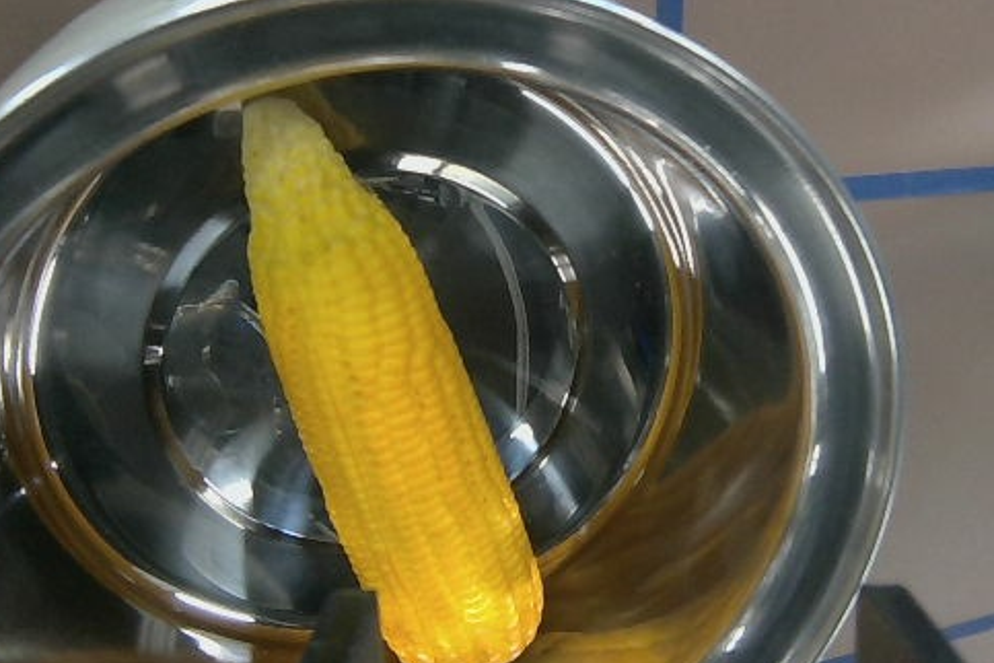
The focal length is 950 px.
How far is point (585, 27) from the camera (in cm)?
17.9
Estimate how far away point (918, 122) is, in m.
0.364
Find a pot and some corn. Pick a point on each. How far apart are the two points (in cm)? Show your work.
Pot: at (110, 563), depth ≈ 26.9 cm
Corn: at (371, 371), depth ≈ 24.0 cm
Difference in the image plane ≈ 9.8 cm
Depth difference = 26.9 - 24.0 = 2.9 cm
Distance = √(difference in the image plane² + depth difference²) = √(9.8² + 2.9²) = 10.2 cm
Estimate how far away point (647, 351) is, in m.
0.298
